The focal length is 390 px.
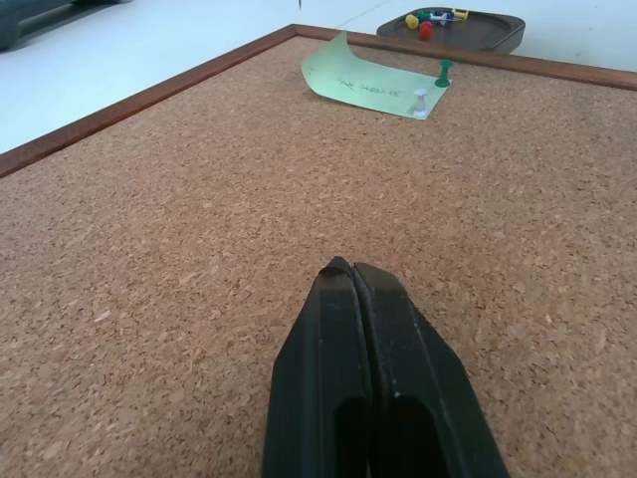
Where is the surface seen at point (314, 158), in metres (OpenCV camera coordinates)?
(-0.002, -0.035, 0.167)

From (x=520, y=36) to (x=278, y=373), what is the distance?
0.309 metres

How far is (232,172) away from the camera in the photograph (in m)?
0.163

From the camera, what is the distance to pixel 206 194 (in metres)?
0.153

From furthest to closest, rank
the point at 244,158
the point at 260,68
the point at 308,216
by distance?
1. the point at 260,68
2. the point at 244,158
3. the point at 308,216

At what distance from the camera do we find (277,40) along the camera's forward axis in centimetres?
28.6

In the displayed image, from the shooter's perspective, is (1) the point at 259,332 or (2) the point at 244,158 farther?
(2) the point at 244,158

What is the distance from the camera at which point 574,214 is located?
13.2 centimetres

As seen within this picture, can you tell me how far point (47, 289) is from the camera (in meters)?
0.123

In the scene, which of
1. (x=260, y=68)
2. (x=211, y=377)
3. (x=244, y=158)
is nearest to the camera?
(x=211, y=377)

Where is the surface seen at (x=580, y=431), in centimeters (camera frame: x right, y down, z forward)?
(5.7, 4.1, 8.4)

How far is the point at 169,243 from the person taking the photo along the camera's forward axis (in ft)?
0.440

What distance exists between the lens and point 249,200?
0.488 ft

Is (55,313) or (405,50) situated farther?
(405,50)

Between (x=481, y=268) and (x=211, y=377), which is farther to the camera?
(x=481, y=268)

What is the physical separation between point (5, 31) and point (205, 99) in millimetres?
276

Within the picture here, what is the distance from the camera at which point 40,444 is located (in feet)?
0.289

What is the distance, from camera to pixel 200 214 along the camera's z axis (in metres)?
0.145

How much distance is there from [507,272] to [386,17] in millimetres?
315

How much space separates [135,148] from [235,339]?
0.407 feet

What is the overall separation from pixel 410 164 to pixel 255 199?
0.210ft

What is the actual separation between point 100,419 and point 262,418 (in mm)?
39

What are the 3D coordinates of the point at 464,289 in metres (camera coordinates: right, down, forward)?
(0.042, 0.014, 0.112)
